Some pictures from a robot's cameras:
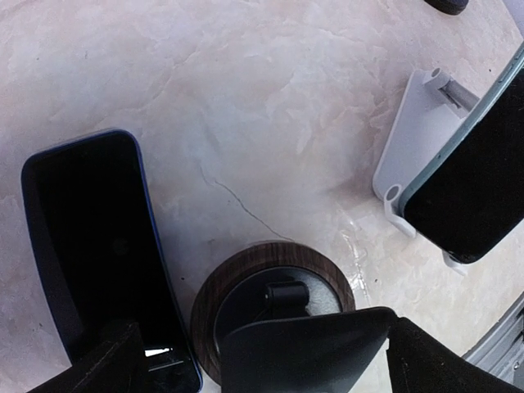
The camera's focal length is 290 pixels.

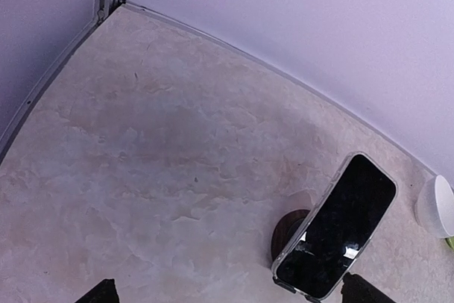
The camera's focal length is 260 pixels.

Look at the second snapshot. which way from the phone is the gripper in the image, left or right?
left
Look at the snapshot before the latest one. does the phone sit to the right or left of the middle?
left
